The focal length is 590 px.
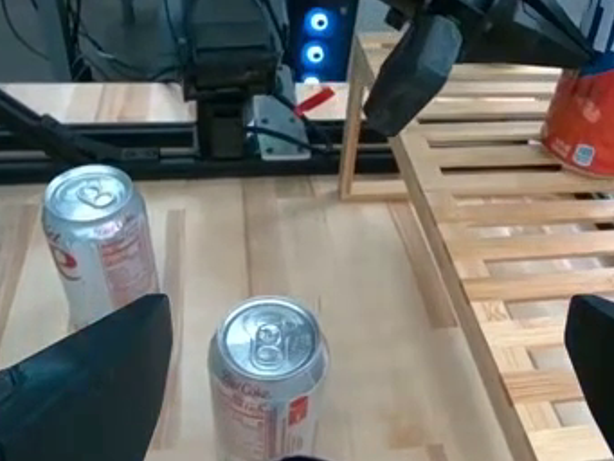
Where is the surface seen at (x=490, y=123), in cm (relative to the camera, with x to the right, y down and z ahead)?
(12.4, -7.2, 39.0)

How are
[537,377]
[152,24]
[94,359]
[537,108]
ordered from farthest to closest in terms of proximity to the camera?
1. [152,24]
2. [537,108]
3. [537,377]
4. [94,359]

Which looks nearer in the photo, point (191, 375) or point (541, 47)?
point (541, 47)

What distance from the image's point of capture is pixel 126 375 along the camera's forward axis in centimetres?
8.7

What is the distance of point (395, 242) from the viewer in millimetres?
543

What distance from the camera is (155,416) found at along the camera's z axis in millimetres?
100

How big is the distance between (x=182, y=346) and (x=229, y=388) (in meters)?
0.15

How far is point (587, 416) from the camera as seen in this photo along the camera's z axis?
237 mm

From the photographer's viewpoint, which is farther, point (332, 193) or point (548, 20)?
point (332, 193)

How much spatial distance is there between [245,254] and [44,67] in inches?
85.13

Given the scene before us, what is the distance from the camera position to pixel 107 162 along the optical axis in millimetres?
571

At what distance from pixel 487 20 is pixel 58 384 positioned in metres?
0.26

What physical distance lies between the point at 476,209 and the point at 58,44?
152.3cm

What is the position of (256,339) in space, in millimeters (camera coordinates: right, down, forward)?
(-26, 57, 308)

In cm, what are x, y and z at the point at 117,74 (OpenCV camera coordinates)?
(-56.9, -47.1, 179.1)

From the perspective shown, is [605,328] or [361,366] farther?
[361,366]

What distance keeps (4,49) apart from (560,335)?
266.3cm

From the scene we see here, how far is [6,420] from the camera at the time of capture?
0.06 meters

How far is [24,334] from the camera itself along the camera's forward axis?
17.56 inches

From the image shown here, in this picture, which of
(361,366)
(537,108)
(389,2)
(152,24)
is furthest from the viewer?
(152,24)

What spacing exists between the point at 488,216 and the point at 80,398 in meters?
0.28

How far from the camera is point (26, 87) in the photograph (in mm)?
688

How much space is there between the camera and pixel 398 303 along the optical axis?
490 millimetres
